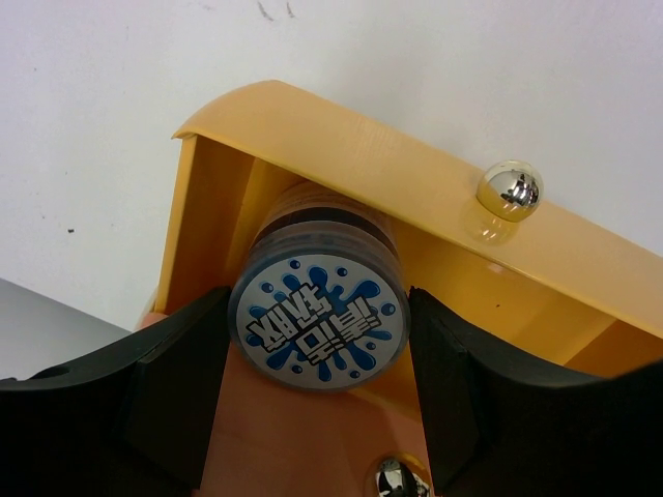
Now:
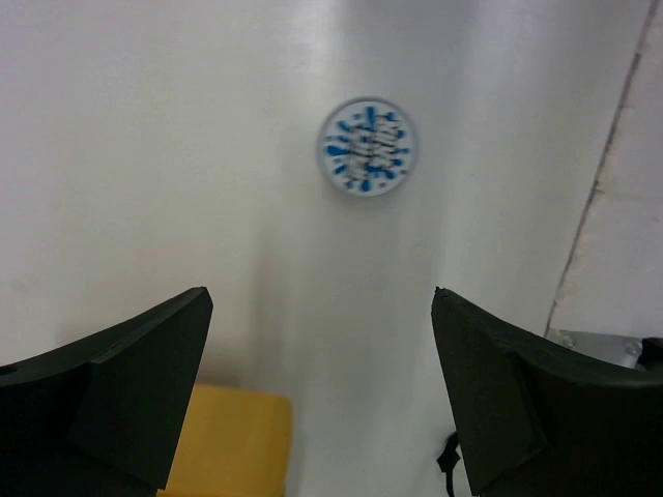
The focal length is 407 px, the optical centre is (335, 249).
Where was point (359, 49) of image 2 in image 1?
out of view
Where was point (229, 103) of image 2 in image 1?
out of view
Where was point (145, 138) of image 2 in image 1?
out of view
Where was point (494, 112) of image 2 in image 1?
out of view
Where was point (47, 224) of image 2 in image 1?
out of view
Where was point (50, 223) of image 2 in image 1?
out of view
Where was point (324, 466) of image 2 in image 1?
hidden
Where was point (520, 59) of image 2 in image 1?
out of view
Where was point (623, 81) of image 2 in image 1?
out of view
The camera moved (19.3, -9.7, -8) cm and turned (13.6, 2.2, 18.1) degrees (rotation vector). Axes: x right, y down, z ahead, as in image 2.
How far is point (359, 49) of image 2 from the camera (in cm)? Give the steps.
In image 1: out of view, so can't triangulate
Depth by eye ≈ 29.5 cm
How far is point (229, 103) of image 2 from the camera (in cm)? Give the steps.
In image 1: out of view, so can't triangulate
Depth by eye ≈ 30.7 cm
